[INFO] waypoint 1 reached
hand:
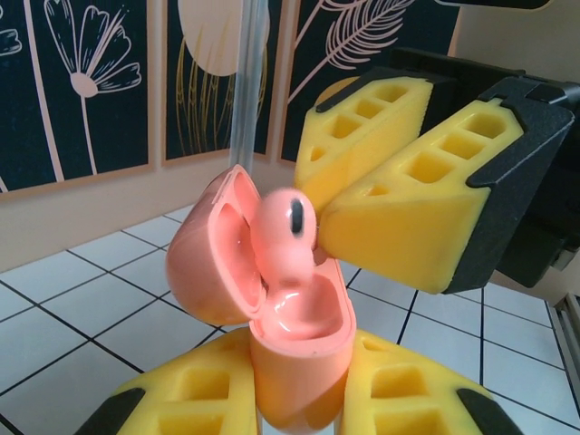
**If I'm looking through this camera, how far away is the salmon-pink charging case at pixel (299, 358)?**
6 centimeters.

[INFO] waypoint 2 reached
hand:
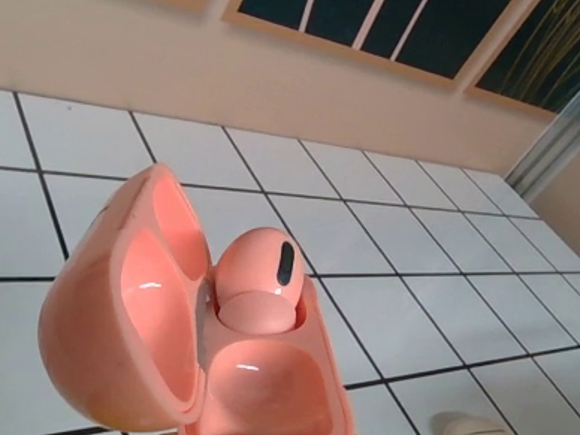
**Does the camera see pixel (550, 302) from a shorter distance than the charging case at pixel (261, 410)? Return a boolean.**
False

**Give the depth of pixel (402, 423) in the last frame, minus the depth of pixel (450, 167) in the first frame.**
30 centimeters.

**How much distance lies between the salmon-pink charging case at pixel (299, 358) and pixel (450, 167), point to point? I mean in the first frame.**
6 centimeters.

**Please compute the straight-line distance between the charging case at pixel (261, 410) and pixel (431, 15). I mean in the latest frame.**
61 centimeters.

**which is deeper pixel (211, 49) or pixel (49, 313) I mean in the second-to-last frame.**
Pixel (211, 49).

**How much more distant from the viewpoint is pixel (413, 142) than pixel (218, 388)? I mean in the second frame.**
68 centimeters.

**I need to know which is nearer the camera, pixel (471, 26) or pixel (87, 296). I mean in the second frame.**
Pixel (87, 296).

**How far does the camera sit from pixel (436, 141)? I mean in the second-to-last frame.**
10 centimeters.

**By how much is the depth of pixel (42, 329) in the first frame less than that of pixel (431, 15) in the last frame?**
22 centimeters.

